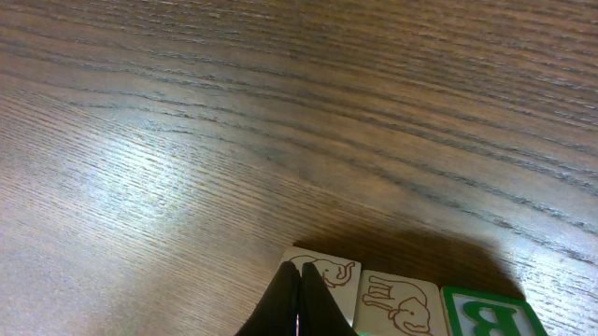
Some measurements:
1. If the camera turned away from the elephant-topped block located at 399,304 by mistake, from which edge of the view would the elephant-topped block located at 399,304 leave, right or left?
right
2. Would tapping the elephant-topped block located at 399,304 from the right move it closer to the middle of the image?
yes
